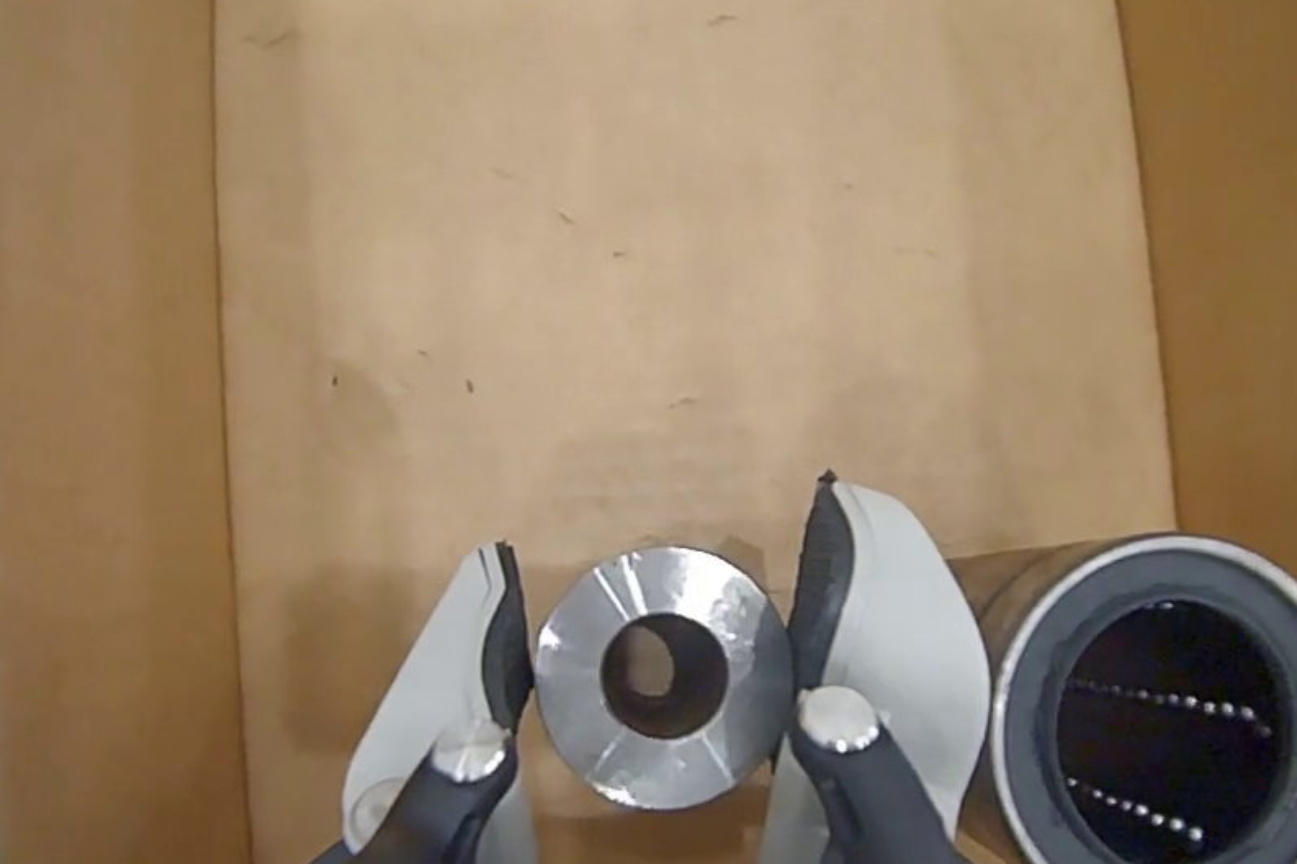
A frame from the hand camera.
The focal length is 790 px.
If the large hollow bearing sleeve located at (1176, 758) were packed so it is in the same image column as the small metal bush located at (591, 697), would that mean pushing it right?
A: yes B: no
B: no
Making a two-panel strip of the large hollow bearing sleeve located at (1176, 758) and the small metal bush located at (591, 697) arranged as they are in the photo, which panel goes on the left, the small metal bush located at (591, 697) or the large hollow bearing sleeve located at (1176, 758)?
A: the large hollow bearing sleeve B: the small metal bush
B: the small metal bush
